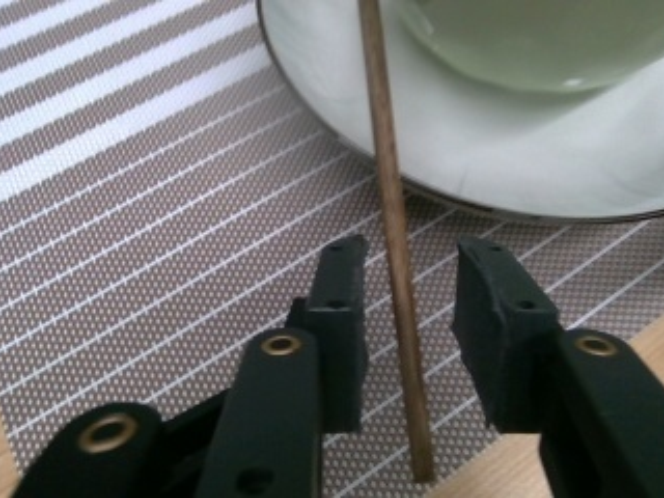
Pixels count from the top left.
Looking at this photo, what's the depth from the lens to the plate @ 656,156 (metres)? 0.133
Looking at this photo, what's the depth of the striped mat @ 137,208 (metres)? 0.158
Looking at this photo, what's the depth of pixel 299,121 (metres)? 0.164
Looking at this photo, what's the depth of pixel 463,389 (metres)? 0.126
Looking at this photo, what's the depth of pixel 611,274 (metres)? 0.133
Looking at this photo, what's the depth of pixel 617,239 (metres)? 0.137
